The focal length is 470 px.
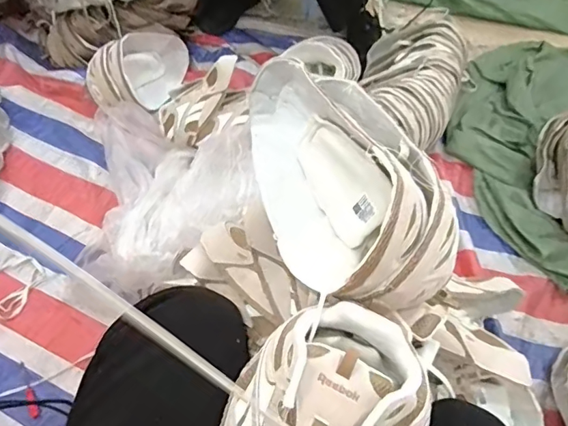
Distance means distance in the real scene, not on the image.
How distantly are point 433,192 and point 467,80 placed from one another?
97.2 centimetres

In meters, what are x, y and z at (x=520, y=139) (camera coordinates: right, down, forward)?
(0.538, -0.167, 1.064)

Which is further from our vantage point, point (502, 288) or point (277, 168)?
point (502, 288)

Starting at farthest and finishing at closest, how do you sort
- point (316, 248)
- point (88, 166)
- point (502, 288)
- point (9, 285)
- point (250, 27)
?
point (250, 27), point (88, 166), point (9, 285), point (502, 288), point (316, 248)

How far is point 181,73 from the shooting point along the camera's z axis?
4.084 feet

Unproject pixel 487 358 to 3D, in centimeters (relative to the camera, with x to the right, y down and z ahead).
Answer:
(23.9, 17.1, 54.8)

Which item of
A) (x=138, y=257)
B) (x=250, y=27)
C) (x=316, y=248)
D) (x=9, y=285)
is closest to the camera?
(x=316, y=248)

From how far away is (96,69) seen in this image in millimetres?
1074

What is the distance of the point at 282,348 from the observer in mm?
382

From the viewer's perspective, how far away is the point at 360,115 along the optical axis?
0.473 meters

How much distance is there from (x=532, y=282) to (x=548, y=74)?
597mm

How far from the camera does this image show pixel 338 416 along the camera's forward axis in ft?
1.172

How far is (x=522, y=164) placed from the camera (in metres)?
1.012

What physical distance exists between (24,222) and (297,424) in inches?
31.89

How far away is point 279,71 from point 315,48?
0.565 metres

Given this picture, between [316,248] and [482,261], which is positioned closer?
[316,248]

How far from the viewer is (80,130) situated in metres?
1.138

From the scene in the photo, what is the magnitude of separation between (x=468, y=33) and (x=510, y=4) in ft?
0.762

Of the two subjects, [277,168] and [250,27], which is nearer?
[277,168]

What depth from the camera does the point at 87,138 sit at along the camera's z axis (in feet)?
3.654

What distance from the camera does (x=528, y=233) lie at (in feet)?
3.046

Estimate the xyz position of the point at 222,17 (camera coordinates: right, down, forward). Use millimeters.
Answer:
(-181, -579, 1385)

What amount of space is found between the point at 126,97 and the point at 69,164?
20.1 cm
